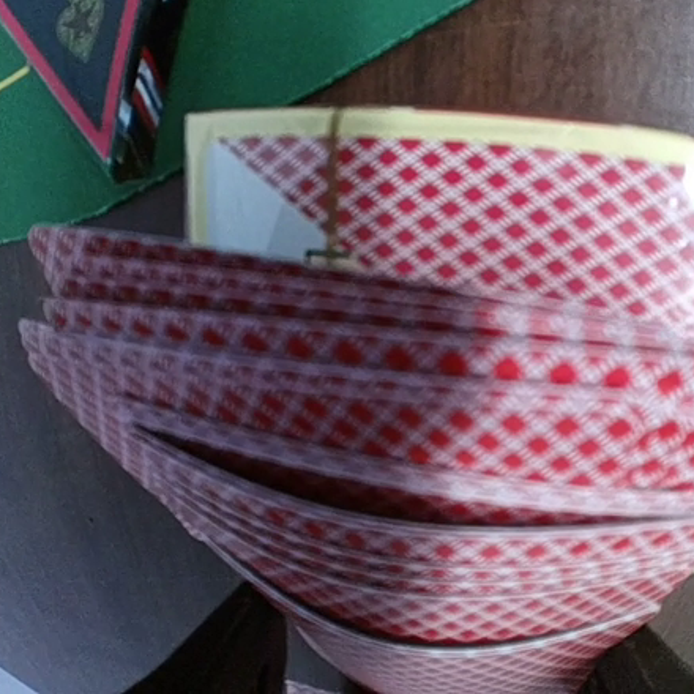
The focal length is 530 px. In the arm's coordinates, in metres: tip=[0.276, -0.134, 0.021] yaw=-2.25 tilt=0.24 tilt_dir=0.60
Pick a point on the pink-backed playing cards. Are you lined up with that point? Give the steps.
Pink-backed playing cards: pixel (421, 410)
Where the gripper would land: (440, 554)
Error right in the picture ≈ 0.004 m
Error up in the picture ≈ 0.056 m
Picture right, in the arm's axes = (cos(yaw), sin(yaw)) = (cos(-2.25), sin(-2.25)) = (-0.628, -0.778)
Picture up, in the arm's axes = (-sin(yaw), cos(yaw)) = (0.778, -0.628)
Move = error right × picture right + error up × picture up = 0.004 × (-0.628, -0.778) + 0.056 × (0.778, -0.628) = (0.041, -0.038) m
Target = tip + move = (0.276, -0.134) + (0.041, -0.038) = (0.317, -0.172) m
Distance to move = √(0.041² + (-0.038)²) = 0.056 m
Lined up (within 0.02 m)? 0.056 ≥ 0.02, so no
